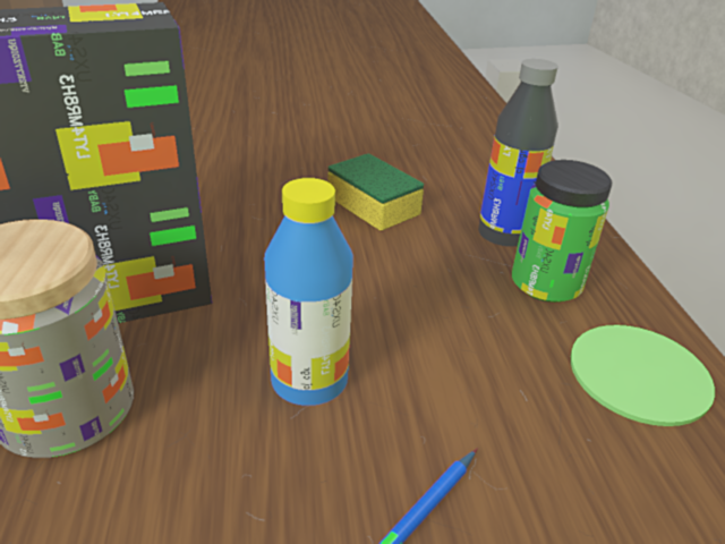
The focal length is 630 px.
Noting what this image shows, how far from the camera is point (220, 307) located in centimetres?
50.8

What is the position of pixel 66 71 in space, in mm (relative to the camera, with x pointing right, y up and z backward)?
(-176, 119, -375)

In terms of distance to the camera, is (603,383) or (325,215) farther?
(603,383)

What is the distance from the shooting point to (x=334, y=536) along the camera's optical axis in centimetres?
35.1

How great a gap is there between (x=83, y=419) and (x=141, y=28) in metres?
0.236

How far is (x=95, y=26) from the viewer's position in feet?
1.235

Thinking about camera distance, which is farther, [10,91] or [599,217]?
[599,217]

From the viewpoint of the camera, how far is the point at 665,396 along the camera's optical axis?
1.459ft

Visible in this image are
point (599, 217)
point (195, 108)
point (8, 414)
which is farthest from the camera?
point (195, 108)

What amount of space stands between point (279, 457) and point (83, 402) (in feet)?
0.395

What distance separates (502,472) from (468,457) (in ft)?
0.076

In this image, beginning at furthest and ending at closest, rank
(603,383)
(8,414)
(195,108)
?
(195,108)
(603,383)
(8,414)

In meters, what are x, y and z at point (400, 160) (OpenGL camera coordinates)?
(0.045, 0.132, -0.746)

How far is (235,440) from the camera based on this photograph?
0.401 meters

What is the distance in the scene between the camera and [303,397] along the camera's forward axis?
1.390ft

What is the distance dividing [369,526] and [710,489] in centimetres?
21.3

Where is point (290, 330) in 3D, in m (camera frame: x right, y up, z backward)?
(-0.045, -0.036, -0.391)

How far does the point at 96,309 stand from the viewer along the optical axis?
1.159 feet

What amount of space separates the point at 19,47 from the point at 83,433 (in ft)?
0.746

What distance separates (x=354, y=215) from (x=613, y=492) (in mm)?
356

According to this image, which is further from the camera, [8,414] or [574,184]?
[574,184]

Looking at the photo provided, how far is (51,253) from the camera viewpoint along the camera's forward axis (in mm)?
346

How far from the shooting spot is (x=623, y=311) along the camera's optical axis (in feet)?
1.735
